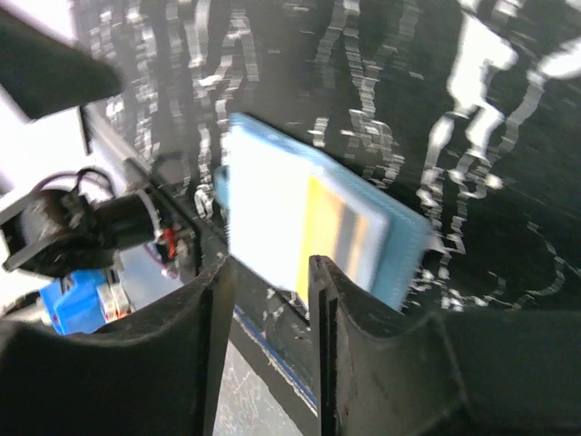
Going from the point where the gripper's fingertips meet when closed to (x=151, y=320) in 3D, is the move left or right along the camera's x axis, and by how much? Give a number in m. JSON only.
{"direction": "left", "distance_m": 0.023}

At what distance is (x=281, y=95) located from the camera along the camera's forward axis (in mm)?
205

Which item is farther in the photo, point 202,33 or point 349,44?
point 202,33

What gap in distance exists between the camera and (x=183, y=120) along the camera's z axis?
0.314m

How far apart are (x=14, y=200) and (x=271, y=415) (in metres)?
0.330

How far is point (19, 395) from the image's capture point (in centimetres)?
3.2

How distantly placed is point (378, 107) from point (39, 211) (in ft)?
1.089

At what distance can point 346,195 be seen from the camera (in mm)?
173

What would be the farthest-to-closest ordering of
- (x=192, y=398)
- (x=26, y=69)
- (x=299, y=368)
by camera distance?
(x=299, y=368), (x=26, y=69), (x=192, y=398)

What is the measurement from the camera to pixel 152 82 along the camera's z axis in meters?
0.344

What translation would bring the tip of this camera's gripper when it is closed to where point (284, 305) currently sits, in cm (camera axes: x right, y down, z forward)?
(0.3, 4.9, 12.9)

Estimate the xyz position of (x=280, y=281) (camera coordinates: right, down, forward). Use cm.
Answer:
(-0.7, 4.0, 24.0)

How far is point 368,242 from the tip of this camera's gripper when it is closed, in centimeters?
4.6

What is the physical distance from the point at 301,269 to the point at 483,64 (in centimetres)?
14.3

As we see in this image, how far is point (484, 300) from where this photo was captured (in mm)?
146

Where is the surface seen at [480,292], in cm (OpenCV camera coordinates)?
(7.8, 2.9, 14.7)

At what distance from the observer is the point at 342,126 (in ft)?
0.582

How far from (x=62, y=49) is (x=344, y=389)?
0.201m

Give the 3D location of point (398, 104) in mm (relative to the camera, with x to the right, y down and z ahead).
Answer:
(45, -49, 151)

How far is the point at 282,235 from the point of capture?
0.224m

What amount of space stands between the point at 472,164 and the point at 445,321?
0.380ft

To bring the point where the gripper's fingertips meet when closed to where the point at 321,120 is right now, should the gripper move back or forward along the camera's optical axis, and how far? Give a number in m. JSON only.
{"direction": "forward", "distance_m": 0.038}

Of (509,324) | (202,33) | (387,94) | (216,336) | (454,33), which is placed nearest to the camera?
(509,324)

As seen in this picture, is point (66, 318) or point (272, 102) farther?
point (66, 318)

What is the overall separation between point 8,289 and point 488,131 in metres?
0.409

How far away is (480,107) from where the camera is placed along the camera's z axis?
12.6 cm

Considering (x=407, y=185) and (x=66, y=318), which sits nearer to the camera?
(x=407, y=185)
